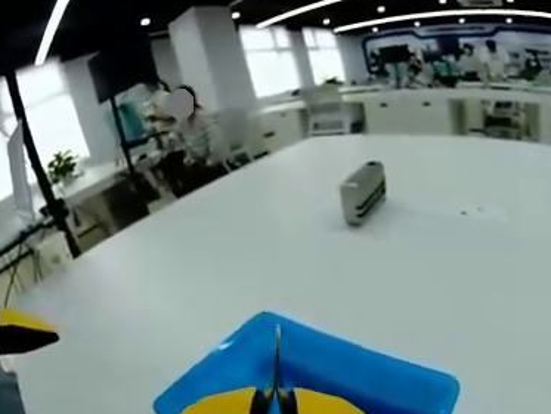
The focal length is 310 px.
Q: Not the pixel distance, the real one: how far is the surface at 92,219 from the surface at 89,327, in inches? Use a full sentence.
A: The surface at 92,219 and the surface at 89,327 sit about 114.9 inches from each other.
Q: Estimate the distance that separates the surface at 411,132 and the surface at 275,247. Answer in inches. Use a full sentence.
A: Taking depth into account, the surface at 411,132 and the surface at 275,247 are 92.6 inches apart.
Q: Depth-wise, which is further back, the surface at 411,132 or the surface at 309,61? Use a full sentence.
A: Of the surface at 411,132 and the surface at 309,61, the more remote from the camera is the surface at 309,61.
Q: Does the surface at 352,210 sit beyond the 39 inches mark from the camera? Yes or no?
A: No.
